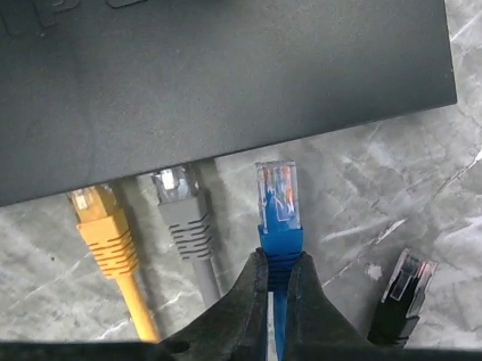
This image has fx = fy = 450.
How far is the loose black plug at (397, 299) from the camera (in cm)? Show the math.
Actual size ≈ 1.3 cm
Opposite edges: (384, 293), (419, 309)
Size in pixels = √((419 - 384)² + (309 - 293)²) = 38 px
Distance from the camera = focal length · actual size / size in pixels = 450 · 1.3 / 38 = 15.4 cm
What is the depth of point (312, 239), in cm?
15.9
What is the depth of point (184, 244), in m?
0.146
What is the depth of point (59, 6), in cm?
11.6
